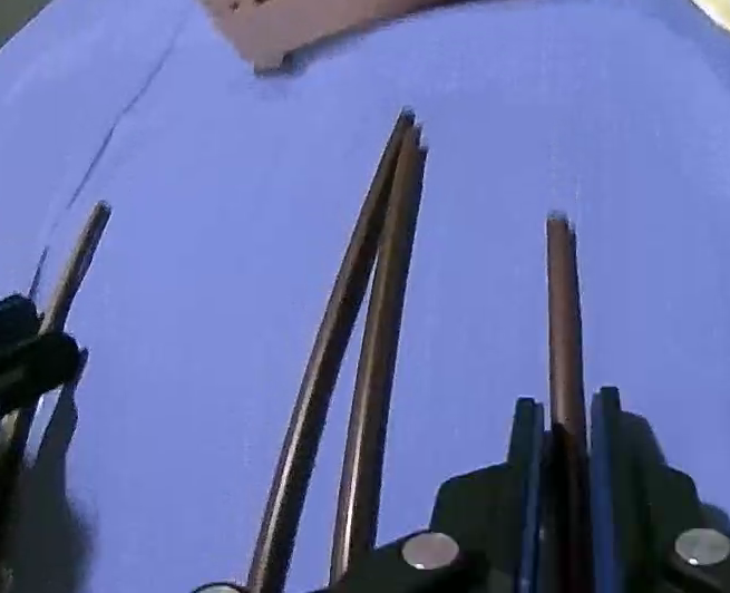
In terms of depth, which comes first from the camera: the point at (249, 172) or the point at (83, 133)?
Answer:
the point at (249, 172)
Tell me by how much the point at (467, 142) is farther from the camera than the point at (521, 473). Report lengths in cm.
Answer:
approximately 7.8cm
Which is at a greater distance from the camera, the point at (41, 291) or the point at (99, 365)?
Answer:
the point at (41, 291)
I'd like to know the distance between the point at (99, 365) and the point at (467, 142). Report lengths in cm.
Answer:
approximately 13.2cm
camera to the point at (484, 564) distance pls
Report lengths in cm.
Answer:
approximately 8.2cm
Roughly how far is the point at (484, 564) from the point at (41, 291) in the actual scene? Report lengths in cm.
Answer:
approximately 22.3cm
